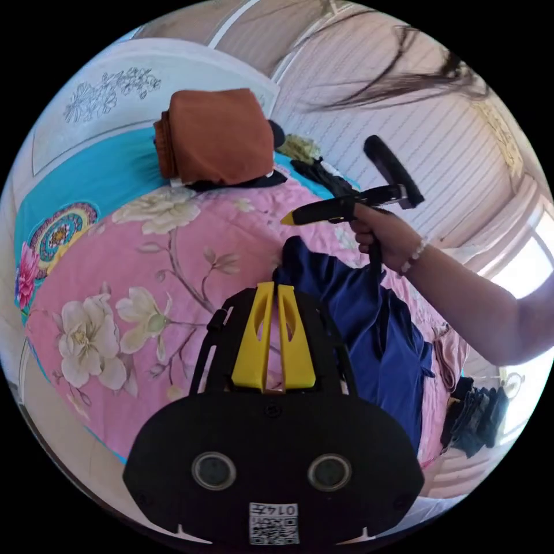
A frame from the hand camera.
Input: Which is nearer to the camera, would you say: the spot at pixel column 220, row 400 or the spot at pixel column 205, row 164?
Output: Between the spot at pixel column 220, row 400 and the spot at pixel column 205, row 164, the lens is nearest to the spot at pixel column 220, row 400.
Input: please estimate depth for the spot at pixel column 261, row 182
Output: The range from the camera to the spot at pixel column 261, row 182 is 475 millimeters.
Input: Distance from camera to the spot at pixel column 371, row 316: does it exceed 600 millimeters? Return a boolean.
Output: False
Input: Along the viewing direction, how far away is the spot at pixel column 304, row 176?
Output: The spot at pixel column 304, row 176 sits 791 millimeters from the camera.
